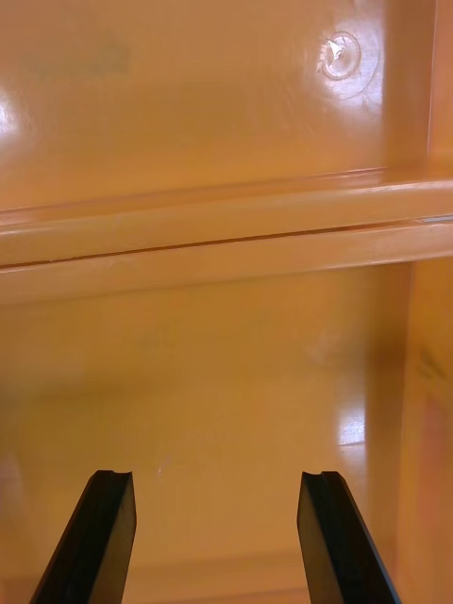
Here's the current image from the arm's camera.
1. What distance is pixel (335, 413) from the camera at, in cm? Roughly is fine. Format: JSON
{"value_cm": 24}
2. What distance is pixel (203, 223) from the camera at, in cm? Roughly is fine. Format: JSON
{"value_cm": 14}
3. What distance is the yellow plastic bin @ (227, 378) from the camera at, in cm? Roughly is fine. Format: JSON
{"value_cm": 23}
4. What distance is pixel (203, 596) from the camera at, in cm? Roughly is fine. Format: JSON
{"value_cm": 29}
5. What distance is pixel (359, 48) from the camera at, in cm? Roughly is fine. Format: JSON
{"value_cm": 18}
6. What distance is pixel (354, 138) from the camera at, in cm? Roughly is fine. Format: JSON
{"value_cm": 19}
